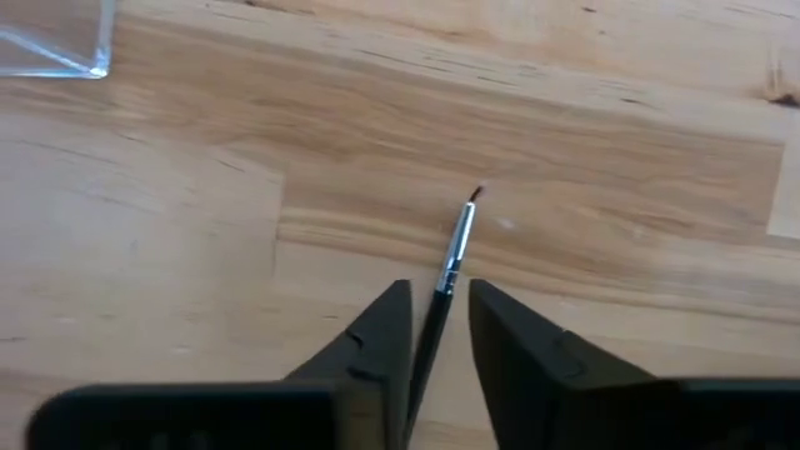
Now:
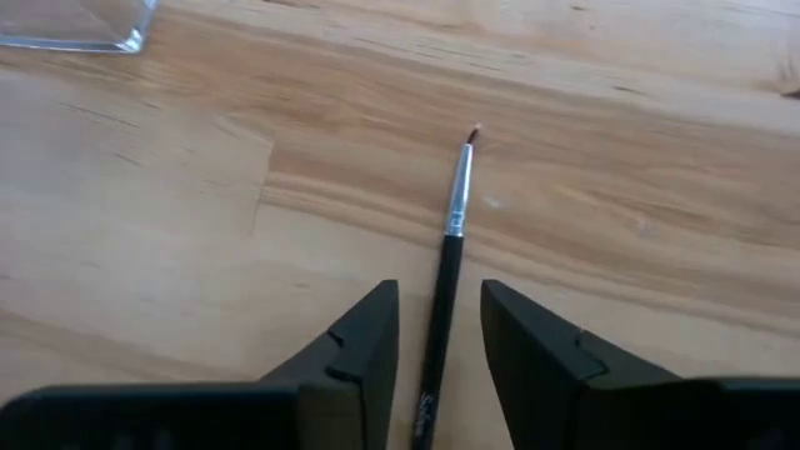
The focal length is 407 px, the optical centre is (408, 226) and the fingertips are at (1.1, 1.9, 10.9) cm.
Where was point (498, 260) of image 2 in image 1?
[505, 275]
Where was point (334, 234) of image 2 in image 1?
[356, 266]
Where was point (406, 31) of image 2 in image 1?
[413, 41]
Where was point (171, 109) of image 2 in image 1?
[160, 142]
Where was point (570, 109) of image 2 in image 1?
[580, 124]
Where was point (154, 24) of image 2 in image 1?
[116, 37]
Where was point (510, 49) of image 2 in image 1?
[521, 60]
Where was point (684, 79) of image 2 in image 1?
[687, 88]
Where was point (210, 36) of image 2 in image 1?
[189, 52]
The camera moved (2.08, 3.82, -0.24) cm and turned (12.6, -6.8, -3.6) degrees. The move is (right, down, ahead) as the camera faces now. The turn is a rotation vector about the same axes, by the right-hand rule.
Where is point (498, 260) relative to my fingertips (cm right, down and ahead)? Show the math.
In image 1: (505, 275)
Lens distortion: small
Corrected for the turn = (505, 275) rotated by (-12.6, 6.8, 3.6) degrees = (558, 382)
Parallax in y = 382 - 260 = 122 px
Pixels from centre = 382 - 226 = 156 px
Depth = (focal length * move down - pixels from centre * move ahead) / parallax = (407 * 3.82 - 156 * (-0.24)) / 122 = (1554.74 - (-37.44)) / 122 = 1592.18 / 122 = 13.1 cm
Right of the camera = (x - centre x) * depth / focal length = (498 - 408) * 13.1 / 407 = 2.9 cm
Down from the camera = (y - centre y) * depth / focal length = (260 - 226) * 13.1 / 407 = 1.1 cm
From the fingertips = (right, down, depth) - fingertips = (2.9, 1.1, 13.1) - (1.1, 1.9, 10.9) = (1.8, -0.8, 2.2) cm
Would closing now pinch that exact spot? no
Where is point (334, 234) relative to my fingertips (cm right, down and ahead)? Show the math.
In image 1: (356, 266)
Lens distortion: small
Corrected for the turn = (356, 266) rotated by (-12.6, 6.8, 3.6) degrees = (398, 357)
Parallax in y = 357 - 234 = 123 px
Pixels from centre = 357 - 226 = 131 px
Depth = (focal length * move down - pixels from centre * move ahead) / parallax = (407 * 3.82 - 131 * (-0.24)) / 123 = (1554.74 - (-31.44)) / 123 = 1586.18 / 123 = 12.9 cm
Right of the camera = (x - centre x) * depth / focal length = (334 - 408) * 12.9 / 407 = -2.3 cm
Down from the camera = (y - centre y) * depth / focal length = (234 - 226) * 12.9 / 407 = 0.3 cm
From the fingertips = (right, down, depth) - fingertips = (-2.3, 0.3, 12.9) - (1.1, 1.9, 10.9) = (-3.4, -1.6, 2.0) cm
Would closing now pinch that exact spot? no
